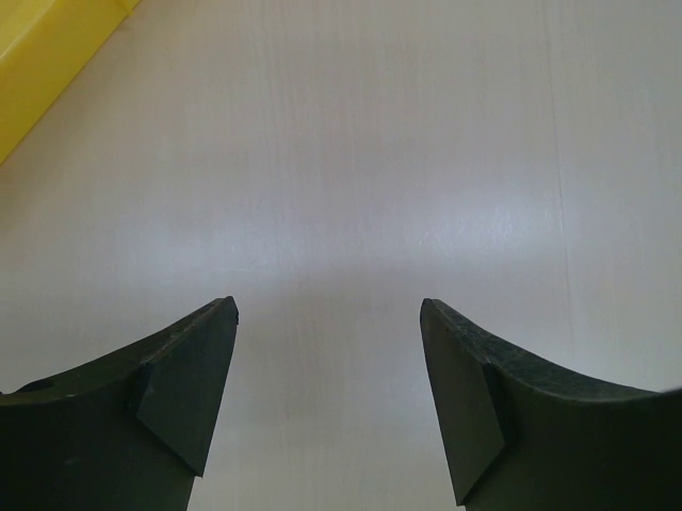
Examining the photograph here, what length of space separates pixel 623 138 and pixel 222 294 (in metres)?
0.290

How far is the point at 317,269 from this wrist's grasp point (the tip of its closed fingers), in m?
0.109

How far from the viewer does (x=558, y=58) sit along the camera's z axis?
28.4cm

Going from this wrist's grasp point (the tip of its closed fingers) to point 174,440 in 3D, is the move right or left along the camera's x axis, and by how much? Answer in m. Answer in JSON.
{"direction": "left", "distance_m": 0.035}

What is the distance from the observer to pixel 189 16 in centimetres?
25.6

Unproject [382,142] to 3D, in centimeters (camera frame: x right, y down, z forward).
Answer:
(2.4, -7.6, 26.6)

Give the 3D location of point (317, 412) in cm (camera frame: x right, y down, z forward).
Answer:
(-1.6, 9.2, 25.3)

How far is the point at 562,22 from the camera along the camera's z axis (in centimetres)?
28.6

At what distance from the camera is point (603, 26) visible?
290 millimetres

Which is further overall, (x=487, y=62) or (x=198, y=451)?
(x=487, y=62)

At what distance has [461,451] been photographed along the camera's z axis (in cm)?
10.5

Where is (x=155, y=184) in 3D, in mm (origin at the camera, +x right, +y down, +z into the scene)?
(-113, -46, 249)

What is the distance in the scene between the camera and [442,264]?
26.6 cm

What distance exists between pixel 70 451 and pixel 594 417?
73mm

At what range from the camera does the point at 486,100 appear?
0.276 m

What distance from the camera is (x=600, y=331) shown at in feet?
0.909

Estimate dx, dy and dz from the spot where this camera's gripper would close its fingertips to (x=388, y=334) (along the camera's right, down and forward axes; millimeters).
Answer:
(34, 30, 111)

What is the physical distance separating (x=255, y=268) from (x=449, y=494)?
18.7cm

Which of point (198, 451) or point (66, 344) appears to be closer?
point (198, 451)

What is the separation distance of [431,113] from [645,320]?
0.665 feet

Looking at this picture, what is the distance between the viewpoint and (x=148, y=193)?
0.814ft

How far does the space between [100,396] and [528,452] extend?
2.82 inches

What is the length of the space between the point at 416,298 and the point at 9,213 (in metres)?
0.246

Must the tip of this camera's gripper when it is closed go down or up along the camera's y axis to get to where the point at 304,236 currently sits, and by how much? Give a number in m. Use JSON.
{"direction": "up", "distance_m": 0.031}

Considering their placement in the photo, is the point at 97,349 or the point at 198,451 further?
the point at 97,349
